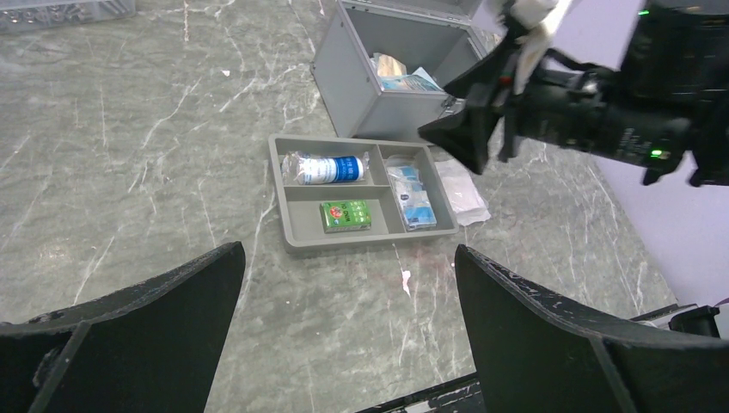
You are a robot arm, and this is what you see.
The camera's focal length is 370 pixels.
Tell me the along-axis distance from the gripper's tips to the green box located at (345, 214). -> 192 mm
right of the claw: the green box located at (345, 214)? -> Nope
